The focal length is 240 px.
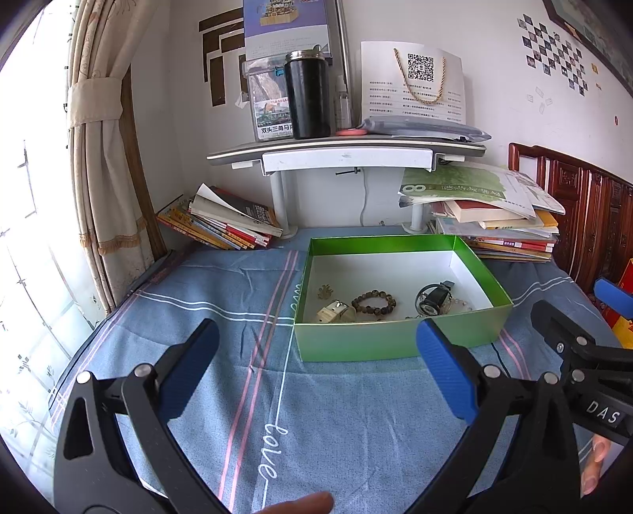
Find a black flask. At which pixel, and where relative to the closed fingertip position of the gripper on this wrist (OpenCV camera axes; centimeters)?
(307, 97), offset (-1.3, -28.1, 20.4)

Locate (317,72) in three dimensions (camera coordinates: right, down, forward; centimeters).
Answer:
(0.3, -28.8, 31.5)

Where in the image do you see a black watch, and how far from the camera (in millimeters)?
(433, 299), 312 millimeters

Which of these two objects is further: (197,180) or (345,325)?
(197,180)

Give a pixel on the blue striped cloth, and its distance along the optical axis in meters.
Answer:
[222,376], 0.267 meters

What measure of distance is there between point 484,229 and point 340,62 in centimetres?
49.5

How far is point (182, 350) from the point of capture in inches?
3.04

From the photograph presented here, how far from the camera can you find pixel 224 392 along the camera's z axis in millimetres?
244

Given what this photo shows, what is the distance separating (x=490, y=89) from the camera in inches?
16.93

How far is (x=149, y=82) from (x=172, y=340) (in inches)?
24.97

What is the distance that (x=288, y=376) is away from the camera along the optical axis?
0.268 meters

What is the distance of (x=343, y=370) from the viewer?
271mm

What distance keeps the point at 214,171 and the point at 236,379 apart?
22.08 inches

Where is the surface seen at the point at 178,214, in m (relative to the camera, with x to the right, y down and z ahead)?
(-0.346, -0.091, 0.537)

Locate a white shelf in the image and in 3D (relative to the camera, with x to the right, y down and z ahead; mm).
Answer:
(348,152), at (44, -134, 311)

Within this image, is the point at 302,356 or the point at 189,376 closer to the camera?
the point at 189,376

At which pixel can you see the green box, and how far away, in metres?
(400, 340), 0.253 metres

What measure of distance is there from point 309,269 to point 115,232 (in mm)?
412

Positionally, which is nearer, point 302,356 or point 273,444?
point 273,444

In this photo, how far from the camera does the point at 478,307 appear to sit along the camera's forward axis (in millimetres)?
311

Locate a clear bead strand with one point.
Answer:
(459, 305)

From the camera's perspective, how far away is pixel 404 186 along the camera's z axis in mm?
410

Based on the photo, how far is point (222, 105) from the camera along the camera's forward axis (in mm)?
530
